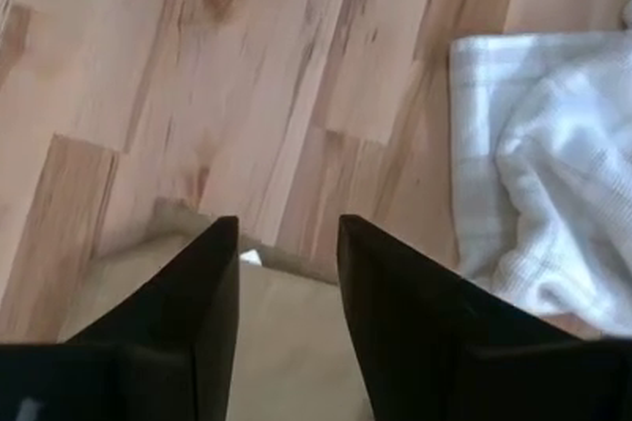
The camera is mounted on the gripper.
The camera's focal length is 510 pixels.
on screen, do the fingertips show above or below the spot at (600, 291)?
above

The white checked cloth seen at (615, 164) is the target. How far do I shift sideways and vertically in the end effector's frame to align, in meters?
0.165 meters right, then 0.036 meters down

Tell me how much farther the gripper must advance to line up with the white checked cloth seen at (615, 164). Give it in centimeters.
12.8 centimeters

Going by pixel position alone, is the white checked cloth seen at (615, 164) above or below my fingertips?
above

